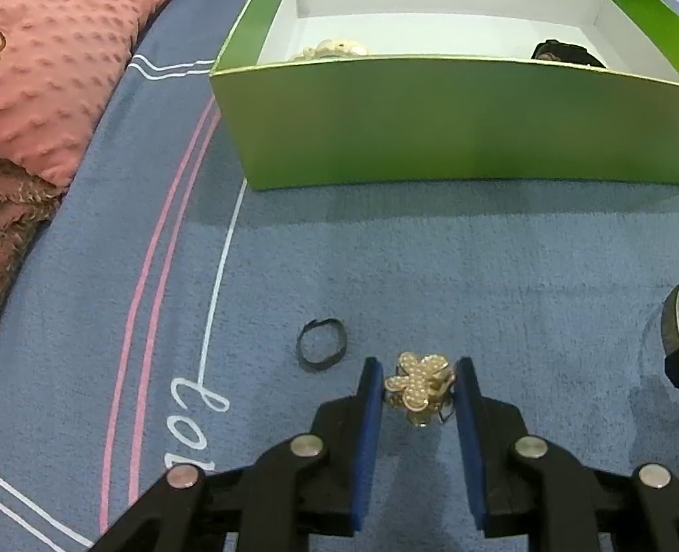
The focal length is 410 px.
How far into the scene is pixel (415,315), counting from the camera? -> 16.2 cm.
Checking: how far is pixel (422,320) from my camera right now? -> Looks like 16.1 cm.
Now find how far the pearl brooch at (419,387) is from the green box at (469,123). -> My estimate is 11.1 cm.
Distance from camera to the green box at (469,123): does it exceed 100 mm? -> yes
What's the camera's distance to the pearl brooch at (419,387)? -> Close to 11.5 cm.
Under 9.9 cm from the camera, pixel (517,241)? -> no
